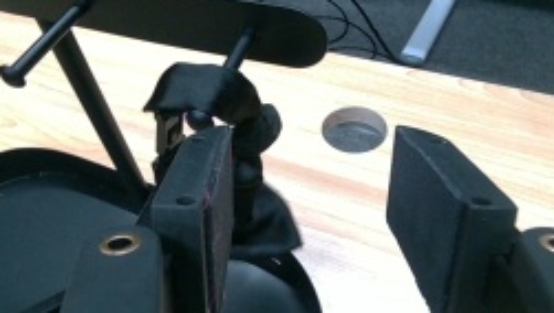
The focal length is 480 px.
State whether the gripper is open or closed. The gripper is open.
Which is at a greater distance from the camera, the surface at (521, 272) or the black strap seen at (210, 91)? The black strap seen at (210, 91)
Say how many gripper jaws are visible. Two jaws
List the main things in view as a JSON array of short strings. ["gripper jaws", "black strap", "black stand with pegs", "wooden tabletop", "round hole in the tabletop", "cables", "carpet"]
Please determine how far apart the surface at (521, 272) and the black strap seen at (210, 91) are. Measure in cm. Around 9.1 cm
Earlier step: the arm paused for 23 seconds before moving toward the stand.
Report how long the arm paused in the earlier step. 23 seconds
